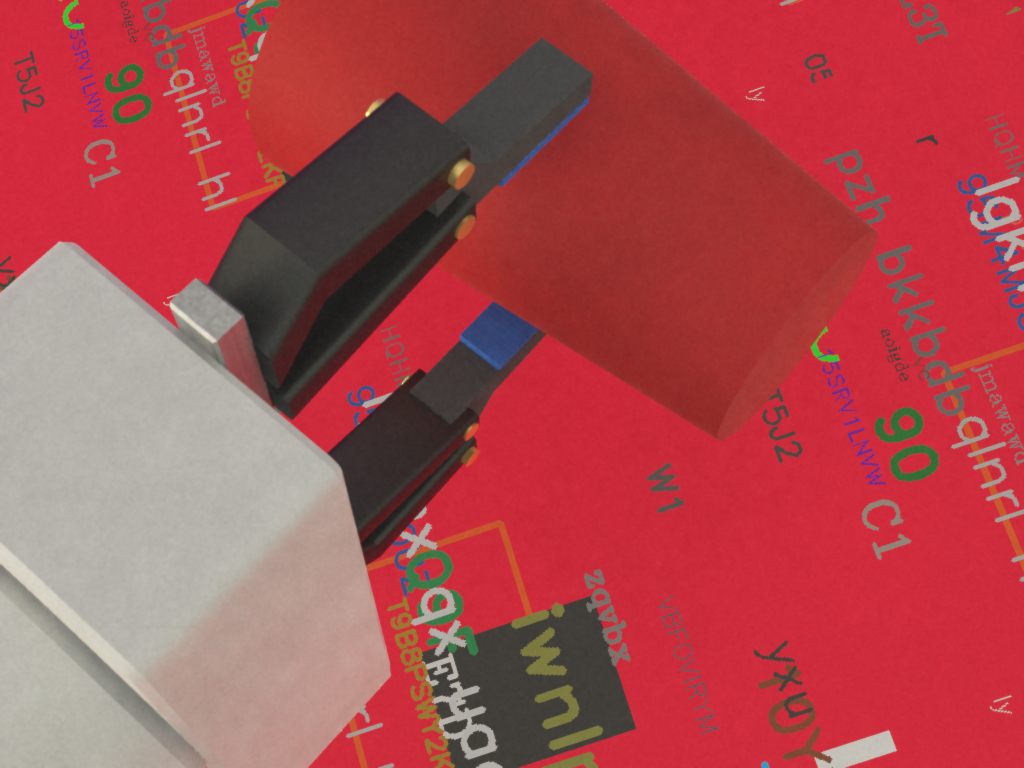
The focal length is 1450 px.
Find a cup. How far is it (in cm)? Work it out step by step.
Location: (606, 206)
Edges: (476, 290), (637, 30)
Size in pixels = √((637 − 476)² + (290 − 30)²) = 306 px
Actual size ≈ 5.8 cm
Distance = focal length × actual size / size in pixels = 1450 × 5.8 / 306 = 27.5 cm
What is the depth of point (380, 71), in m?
0.27
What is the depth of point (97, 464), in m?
0.20
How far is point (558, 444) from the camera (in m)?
0.39
